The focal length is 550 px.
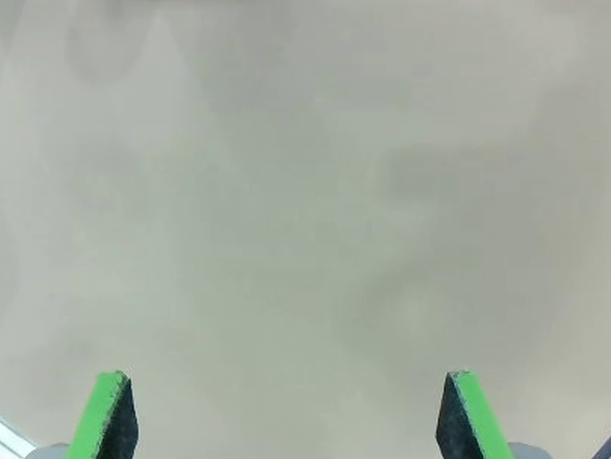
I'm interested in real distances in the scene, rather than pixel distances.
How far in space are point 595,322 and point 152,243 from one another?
302mm

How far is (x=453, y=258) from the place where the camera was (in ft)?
1.080

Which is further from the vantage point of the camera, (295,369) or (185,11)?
(295,369)

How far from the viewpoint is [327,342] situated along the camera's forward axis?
34.1cm

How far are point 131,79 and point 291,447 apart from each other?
0.876 ft

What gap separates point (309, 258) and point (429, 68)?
137 mm

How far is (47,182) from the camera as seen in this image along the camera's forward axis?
0.326 m

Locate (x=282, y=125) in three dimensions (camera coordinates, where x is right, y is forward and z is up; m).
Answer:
(-0.014, 0.318, 0.062)

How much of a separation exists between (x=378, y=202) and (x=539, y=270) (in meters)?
0.116

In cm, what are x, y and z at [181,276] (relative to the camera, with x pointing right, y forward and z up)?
(-7.8, 33.5, -2.9)

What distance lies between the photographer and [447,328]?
33.7 centimetres

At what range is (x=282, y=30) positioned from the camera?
30.8 cm

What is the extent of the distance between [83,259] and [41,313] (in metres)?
0.054

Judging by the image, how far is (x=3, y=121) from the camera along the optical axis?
0.320 meters

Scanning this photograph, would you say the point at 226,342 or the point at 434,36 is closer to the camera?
the point at 434,36

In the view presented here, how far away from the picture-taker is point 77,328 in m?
0.344

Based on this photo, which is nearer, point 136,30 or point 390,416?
point 136,30

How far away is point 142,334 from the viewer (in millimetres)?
343

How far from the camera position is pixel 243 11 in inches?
12.06

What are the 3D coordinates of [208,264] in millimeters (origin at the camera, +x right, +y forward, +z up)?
(-60, 333, -21)

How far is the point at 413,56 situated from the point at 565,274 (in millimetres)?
171
